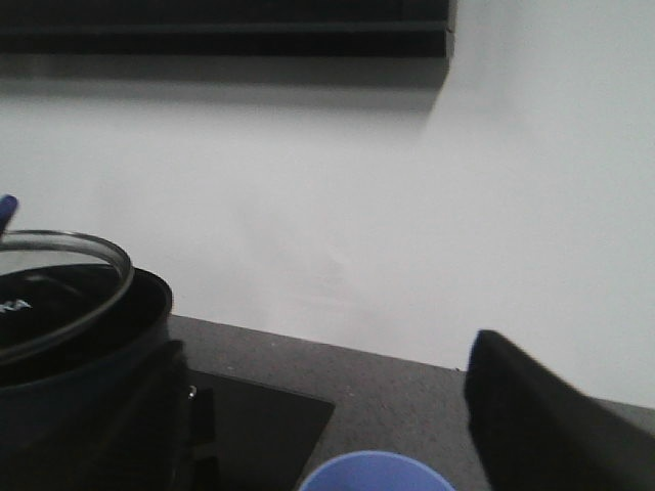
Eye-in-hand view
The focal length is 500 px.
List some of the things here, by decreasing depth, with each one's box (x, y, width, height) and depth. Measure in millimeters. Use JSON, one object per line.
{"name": "black stove", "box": [176, 371, 158, 120], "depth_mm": 426}
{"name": "black range hood", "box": [0, 0, 451, 57], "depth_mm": 409}

